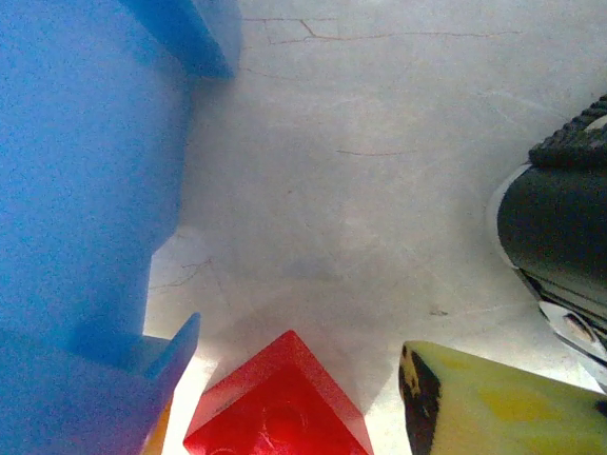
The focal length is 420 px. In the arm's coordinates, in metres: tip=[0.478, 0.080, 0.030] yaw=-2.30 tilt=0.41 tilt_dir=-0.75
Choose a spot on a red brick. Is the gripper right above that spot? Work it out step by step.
Red brick: pixel (278, 408)
Where the gripper would land: (285, 359)
Error right in the picture ~ -0.002 m
Error up in the picture ~ -0.008 m
Picture right, in the arm's axes = (cos(yaw), sin(yaw)) = (cos(-2.30), sin(-2.30)) = (-0.666, -0.746)
Picture up, in the arm's axes = (-sin(yaw), cos(yaw)) = (0.746, -0.666)
Move = error right * picture right + error up * picture up = -0.002 * (-0.666, -0.746) + (-0.008) * (0.746, -0.666) = (-0.005, 0.007) m
Goal = tip + move = (0.478, 0.080) + (-0.005, 0.007) = (0.473, 0.087) m
Length of the move = sqrt((-0.005)**2 + 0.007**2) = 0.009 m
Lined up (within 0.02 m)? 0.009 < 0.02, so yes
